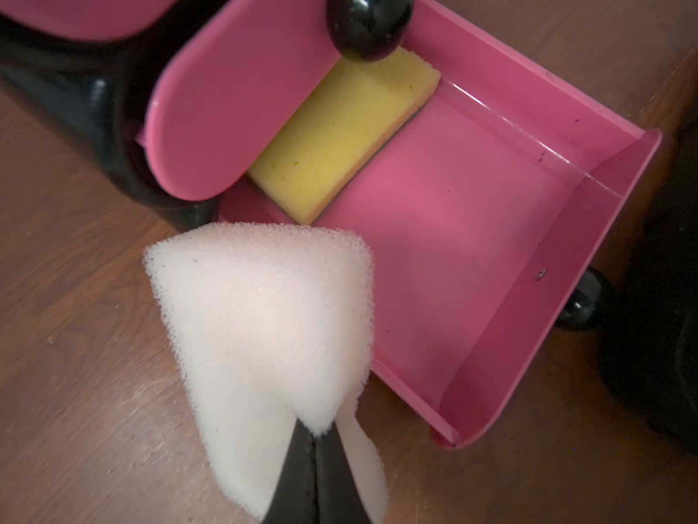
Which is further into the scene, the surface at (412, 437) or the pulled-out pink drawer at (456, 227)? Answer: The pulled-out pink drawer at (456, 227).
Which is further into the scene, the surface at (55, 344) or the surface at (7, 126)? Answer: The surface at (7, 126).
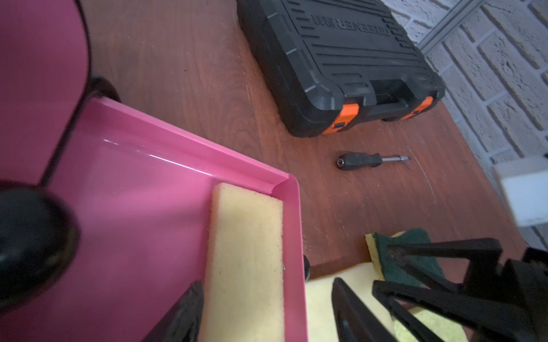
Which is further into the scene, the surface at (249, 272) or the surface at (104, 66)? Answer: The surface at (104, 66).
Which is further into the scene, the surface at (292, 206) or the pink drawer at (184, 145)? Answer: The surface at (292, 206).
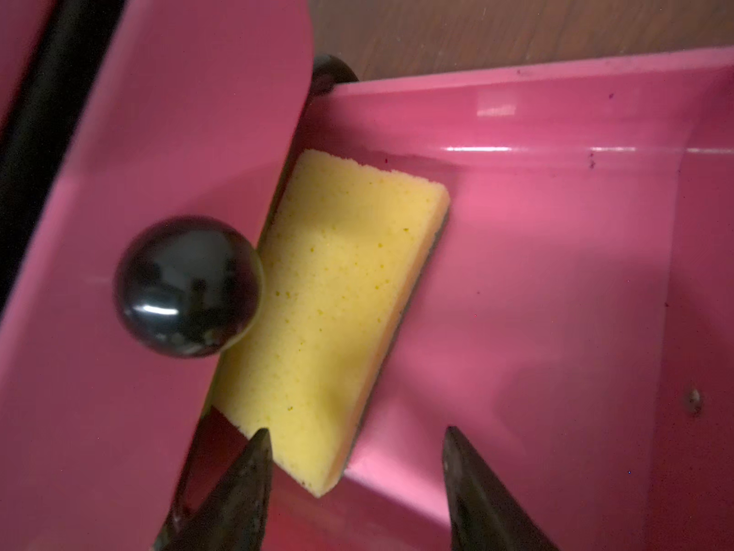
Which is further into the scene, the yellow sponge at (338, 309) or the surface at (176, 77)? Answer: The yellow sponge at (338, 309).
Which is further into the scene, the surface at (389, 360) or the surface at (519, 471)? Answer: The surface at (389, 360).
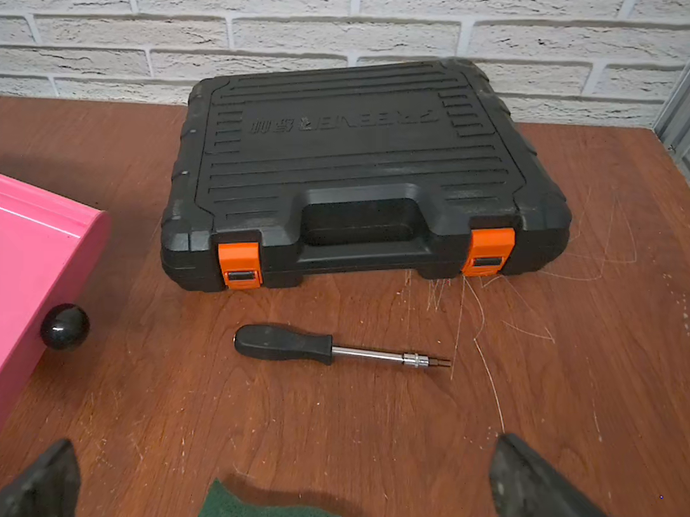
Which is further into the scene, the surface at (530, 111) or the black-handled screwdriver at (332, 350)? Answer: The surface at (530, 111).
